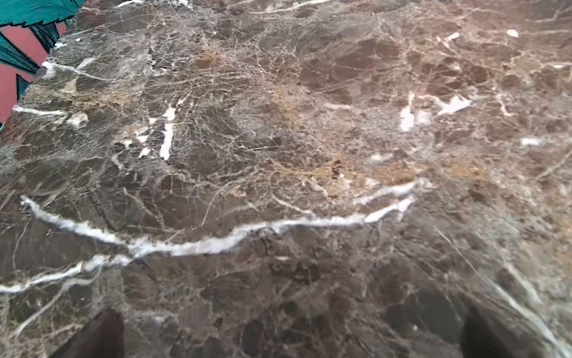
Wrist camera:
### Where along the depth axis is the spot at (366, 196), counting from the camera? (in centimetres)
18.3 cm

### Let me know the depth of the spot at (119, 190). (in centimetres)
20.8 cm

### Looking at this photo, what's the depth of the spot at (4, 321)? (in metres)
0.184 m

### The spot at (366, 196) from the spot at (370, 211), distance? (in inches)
0.3 in

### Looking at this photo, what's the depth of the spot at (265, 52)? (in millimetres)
244 mm

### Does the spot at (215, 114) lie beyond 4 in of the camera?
yep

